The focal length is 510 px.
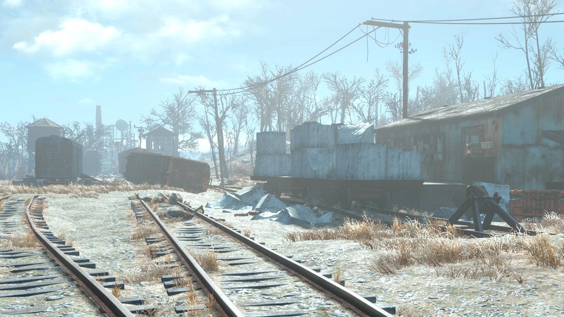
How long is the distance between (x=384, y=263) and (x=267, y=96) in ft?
229

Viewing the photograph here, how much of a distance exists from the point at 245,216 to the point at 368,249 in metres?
7.25

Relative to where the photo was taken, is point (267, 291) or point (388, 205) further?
point (388, 205)

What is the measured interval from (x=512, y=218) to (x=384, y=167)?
6.23m

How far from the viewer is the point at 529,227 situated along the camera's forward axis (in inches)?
439

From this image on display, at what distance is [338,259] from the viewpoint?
797 centimetres

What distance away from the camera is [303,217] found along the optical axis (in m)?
14.1

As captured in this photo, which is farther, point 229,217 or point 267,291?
point 229,217

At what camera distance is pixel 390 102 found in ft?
218

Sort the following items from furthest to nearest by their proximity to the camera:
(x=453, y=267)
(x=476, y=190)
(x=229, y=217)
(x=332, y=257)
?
(x=229, y=217) > (x=476, y=190) > (x=332, y=257) > (x=453, y=267)

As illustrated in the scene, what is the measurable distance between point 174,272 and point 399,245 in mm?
3453

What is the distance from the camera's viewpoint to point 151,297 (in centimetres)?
557

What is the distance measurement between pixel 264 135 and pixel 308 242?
542 inches

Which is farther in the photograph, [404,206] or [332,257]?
[404,206]

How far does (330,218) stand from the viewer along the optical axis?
13913mm

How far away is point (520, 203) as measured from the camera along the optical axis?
16.0 m

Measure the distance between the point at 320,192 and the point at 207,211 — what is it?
4472 mm

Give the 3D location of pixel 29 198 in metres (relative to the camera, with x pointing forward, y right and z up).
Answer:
(19.81, -9.99, -1.59)

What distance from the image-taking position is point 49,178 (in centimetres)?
3308

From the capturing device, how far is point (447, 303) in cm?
538

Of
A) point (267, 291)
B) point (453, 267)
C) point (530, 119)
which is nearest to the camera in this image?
point (267, 291)

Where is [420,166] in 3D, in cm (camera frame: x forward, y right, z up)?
(1660, 445, -28)

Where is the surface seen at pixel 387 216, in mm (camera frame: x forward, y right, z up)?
(14213, 2913, -1642)
